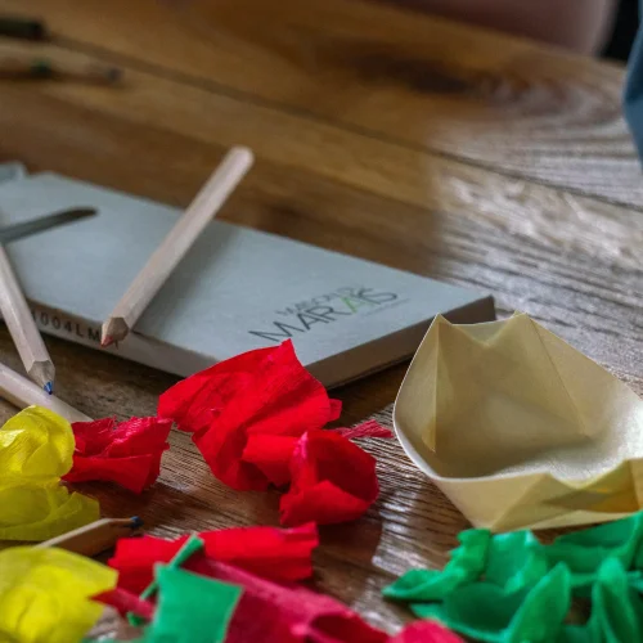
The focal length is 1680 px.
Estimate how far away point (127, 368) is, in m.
0.721
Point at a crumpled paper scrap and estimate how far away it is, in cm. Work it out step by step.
Pixel: (223, 547)
Endpoints: (109, 560), (315, 547)
Size in pixels = sqrt((315 - 109)^2 + (560 - 547)^2) = 206 px
Real size: about 7.1 cm
Depth = focal length * real size / size in pixels = 1680 * 7.1 / 206 = 57.9 cm
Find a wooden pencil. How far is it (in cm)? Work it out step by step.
Pixel: (175, 243)
Endpoints: (103, 344), (247, 151)
Size in pixels = sqrt((247 - 103)^2 + (344 - 151)^2) = 241 px
Real size: about 11.1 cm
Depth = focal length * real size / size in pixels = 1680 * 11.1 / 241 = 77.4 cm
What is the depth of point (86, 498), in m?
0.624
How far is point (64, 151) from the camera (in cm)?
96.1
